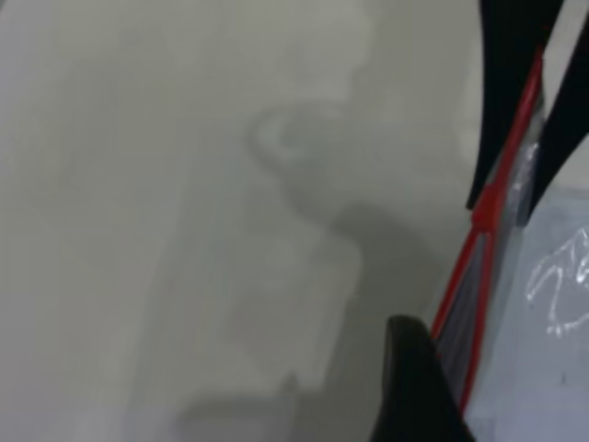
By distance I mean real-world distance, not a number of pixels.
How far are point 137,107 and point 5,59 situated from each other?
0.263ft

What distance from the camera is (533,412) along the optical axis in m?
0.274

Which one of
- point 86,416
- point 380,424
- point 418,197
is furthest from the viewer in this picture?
point 418,197

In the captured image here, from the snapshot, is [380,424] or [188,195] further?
[188,195]

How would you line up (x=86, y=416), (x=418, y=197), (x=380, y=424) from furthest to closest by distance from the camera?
(x=418, y=197), (x=86, y=416), (x=380, y=424)

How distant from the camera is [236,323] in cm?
27.9

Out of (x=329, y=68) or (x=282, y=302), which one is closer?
(x=282, y=302)

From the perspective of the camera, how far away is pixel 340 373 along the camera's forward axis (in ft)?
0.902

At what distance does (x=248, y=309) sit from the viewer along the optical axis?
28.2 centimetres

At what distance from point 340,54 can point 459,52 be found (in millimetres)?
72

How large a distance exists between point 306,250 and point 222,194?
0.055 metres

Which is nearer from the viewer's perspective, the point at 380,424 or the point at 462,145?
the point at 380,424

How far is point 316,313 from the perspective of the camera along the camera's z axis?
0.283m

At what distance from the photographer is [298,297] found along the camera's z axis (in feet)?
0.936

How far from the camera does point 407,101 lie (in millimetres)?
326

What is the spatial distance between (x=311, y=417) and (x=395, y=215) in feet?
0.370

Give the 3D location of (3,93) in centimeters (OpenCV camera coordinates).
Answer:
(-16.4, -7.4, 31.4)

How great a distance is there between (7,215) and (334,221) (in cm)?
16.8

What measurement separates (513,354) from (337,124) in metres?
0.153

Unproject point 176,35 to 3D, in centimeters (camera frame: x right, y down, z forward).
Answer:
(-7.3, -11.2, 33.2)

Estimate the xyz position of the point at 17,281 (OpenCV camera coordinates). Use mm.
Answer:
(-140, 26, 281)

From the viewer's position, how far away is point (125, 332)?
0.275 metres

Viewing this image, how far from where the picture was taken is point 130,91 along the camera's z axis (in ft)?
1.045
